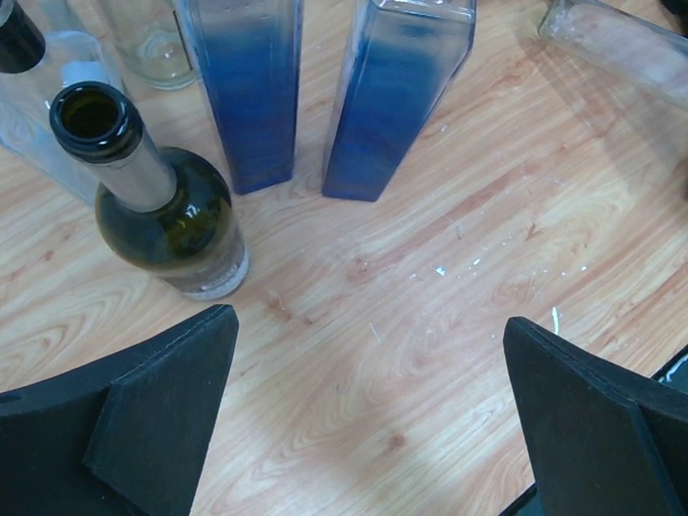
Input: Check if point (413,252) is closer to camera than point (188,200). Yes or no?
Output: no
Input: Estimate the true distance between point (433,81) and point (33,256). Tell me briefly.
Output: Best guess: 38.3 cm.
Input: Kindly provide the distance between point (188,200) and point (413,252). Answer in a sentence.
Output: I get 27.5 cm.
